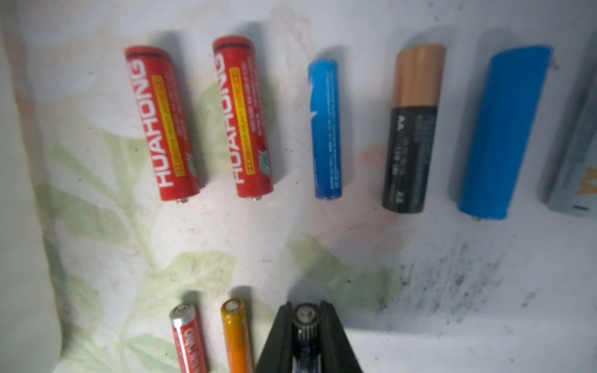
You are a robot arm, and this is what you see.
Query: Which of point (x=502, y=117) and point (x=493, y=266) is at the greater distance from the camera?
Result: Point (x=493, y=266)
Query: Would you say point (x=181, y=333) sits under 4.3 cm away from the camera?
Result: No
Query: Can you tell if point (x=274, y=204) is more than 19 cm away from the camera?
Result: No
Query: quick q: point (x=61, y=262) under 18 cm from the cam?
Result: Yes
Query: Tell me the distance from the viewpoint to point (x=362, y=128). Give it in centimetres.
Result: 7.8 cm
